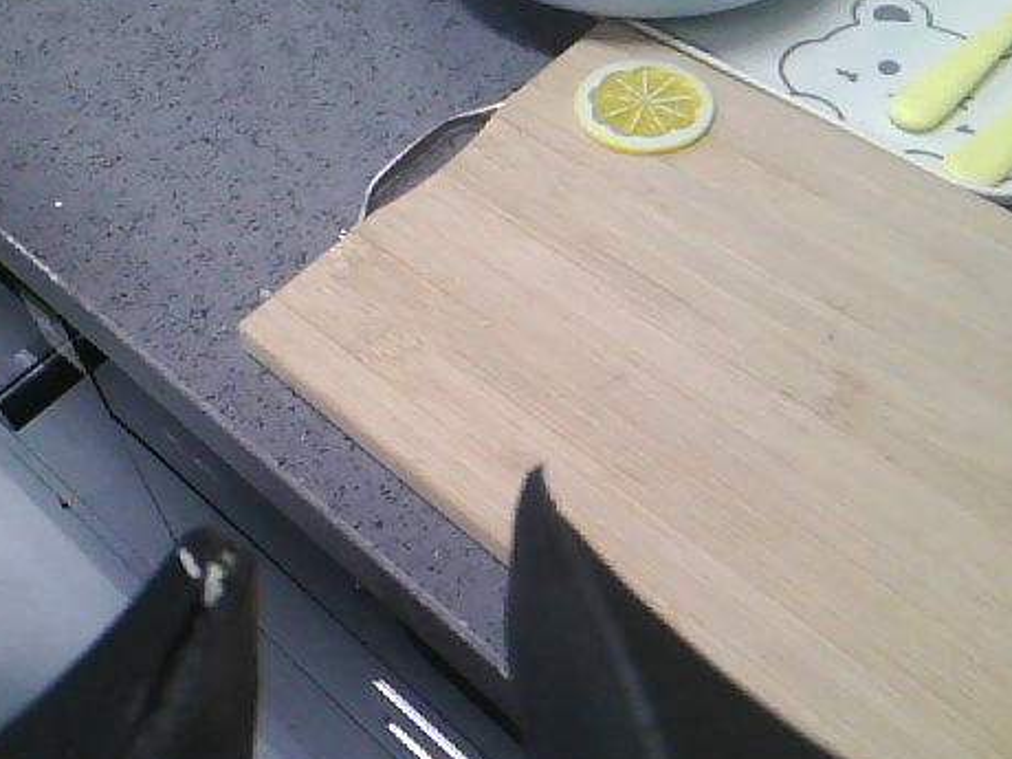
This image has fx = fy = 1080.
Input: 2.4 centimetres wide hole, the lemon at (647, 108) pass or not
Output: no
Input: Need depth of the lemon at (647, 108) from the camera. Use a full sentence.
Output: The camera sees the lemon at (647, 108) at a depth of 46.6 centimetres.
